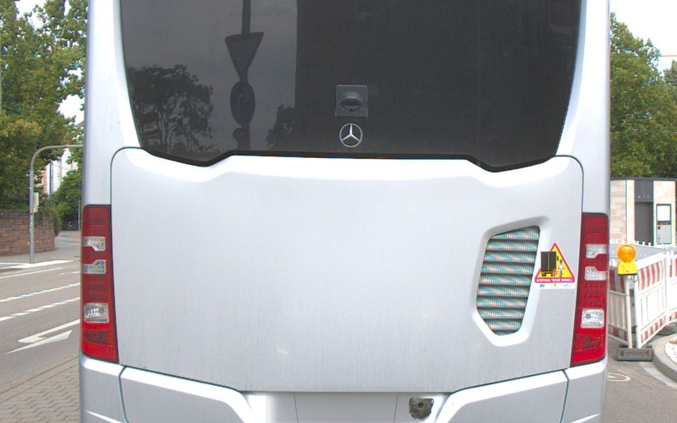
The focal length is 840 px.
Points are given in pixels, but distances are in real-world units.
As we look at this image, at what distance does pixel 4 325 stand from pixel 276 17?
12226 millimetres

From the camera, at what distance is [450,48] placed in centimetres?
378

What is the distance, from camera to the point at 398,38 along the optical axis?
3.81 meters

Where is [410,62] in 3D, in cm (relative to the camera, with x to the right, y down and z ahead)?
(33, -65, 384)

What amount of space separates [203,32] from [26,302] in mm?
16942

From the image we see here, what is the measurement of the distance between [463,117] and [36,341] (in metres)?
9.61

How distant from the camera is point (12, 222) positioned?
155 ft

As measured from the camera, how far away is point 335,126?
149 inches

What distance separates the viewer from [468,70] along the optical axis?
382 centimetres

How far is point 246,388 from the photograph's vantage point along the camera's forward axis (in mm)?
3788

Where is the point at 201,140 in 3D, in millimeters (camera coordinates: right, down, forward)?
(-602, -300, 3785)

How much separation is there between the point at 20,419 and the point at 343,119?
3.90m

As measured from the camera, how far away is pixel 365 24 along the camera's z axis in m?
3.84

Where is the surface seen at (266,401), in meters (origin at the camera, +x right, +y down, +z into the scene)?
(-0.32, 0.82, 3.82)

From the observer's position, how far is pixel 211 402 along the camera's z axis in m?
3.75

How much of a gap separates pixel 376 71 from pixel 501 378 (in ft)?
4.71

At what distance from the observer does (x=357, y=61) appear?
3.81 meters

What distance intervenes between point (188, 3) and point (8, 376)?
633 cm
